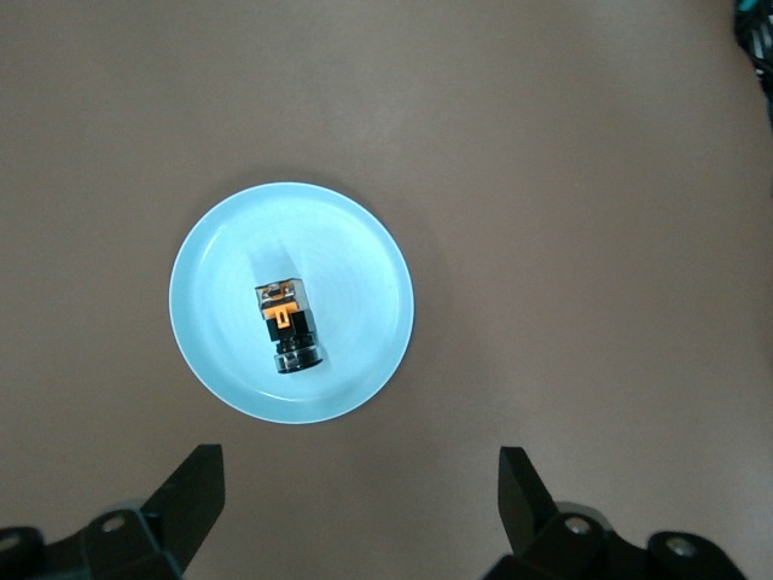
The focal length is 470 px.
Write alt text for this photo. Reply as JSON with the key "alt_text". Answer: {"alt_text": "Top-down view of a light blue plate holding a small black, orange and clear component on a plain brownish-grey surface, with two black gripper fingers at the bottom edge."}
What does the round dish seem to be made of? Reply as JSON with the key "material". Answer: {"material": "plastic"}
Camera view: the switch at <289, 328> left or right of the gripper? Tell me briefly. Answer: Should be left.
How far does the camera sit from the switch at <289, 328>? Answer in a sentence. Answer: It's roughly 339 millimetres from the lens.
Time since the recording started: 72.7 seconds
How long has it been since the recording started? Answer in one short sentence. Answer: It has been 72.7 seconds since the recording started.
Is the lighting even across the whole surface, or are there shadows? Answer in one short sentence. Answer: The lighting is mostly soft, with faint shadows on the surface.
